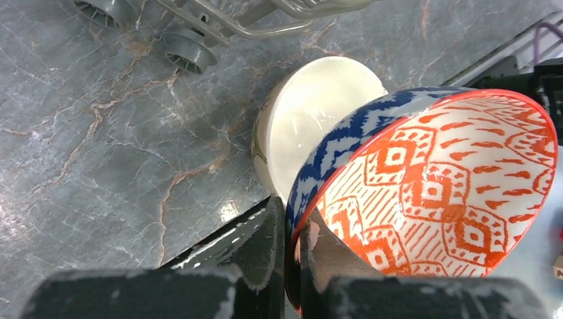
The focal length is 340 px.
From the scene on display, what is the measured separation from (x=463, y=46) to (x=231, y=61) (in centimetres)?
30.8

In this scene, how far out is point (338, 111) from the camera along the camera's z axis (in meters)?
0.259

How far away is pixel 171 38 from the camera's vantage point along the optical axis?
0.208m

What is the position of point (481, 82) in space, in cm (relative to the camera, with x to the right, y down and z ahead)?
(24.7, -9.5, 40.1)

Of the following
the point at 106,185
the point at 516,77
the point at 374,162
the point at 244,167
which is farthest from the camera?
the point at 516,77

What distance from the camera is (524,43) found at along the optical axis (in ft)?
1.578

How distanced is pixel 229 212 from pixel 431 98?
0.607ft

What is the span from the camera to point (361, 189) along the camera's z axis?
0.500 feet

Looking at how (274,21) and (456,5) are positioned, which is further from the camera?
(456,5)

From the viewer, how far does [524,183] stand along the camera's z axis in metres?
0.142

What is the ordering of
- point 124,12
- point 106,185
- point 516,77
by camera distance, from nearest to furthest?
1. point 124,12
2. point 106,185
3. point 516,77

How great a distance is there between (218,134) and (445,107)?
0.532 ft

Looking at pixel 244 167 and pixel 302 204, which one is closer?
pixel 302 204

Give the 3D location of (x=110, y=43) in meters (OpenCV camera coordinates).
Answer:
(-0.105, -0.071, 0.212)

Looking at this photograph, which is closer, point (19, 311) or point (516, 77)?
point (19, 311)

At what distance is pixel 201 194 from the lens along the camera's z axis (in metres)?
0.246

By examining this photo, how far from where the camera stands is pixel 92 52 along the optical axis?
0.207 m

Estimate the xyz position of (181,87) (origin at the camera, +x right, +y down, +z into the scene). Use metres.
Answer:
(-0.068, -0.049, 0.235)

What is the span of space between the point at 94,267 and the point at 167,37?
150 mm

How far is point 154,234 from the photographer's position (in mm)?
230

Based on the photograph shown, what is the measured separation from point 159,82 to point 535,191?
0.221 m

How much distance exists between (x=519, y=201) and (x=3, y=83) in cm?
26.7

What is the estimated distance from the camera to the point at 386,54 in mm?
334
